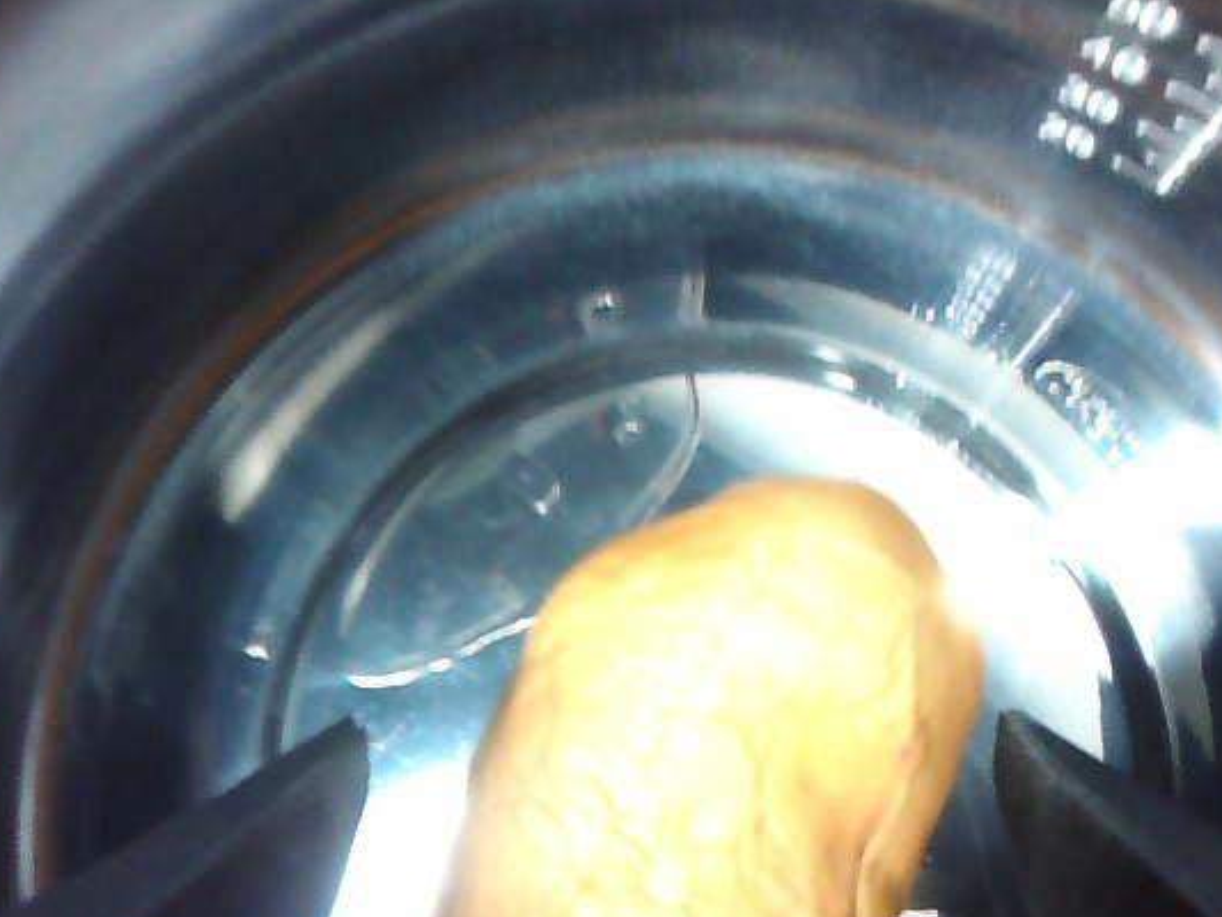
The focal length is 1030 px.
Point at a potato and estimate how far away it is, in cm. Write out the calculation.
Pixel: (716, 766)
Edges: (491, 729), (918, 864)
Size in the image = √((918 - 491)² + (864 - 729)²) = 448 px
True size ≈ 4.3 cm
Depth = focal length · true size / size in the image = 1030 · 4.3 / 448 = 9.9 cm
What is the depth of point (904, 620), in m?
0.10
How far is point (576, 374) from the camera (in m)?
0.17
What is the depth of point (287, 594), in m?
0.17
